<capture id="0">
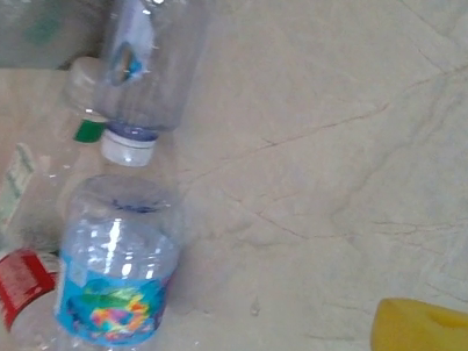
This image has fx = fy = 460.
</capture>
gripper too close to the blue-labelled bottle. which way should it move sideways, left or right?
right
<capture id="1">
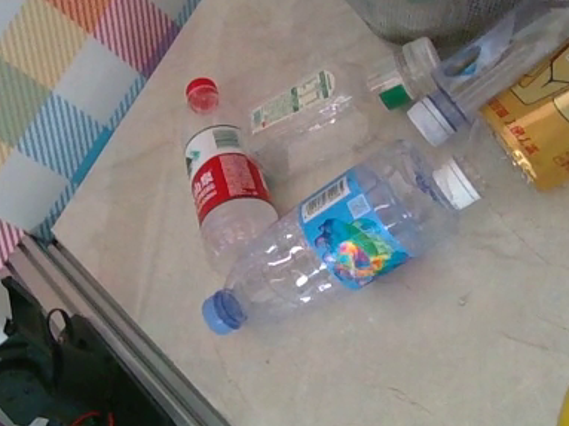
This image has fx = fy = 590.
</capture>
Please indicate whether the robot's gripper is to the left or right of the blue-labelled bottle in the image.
left
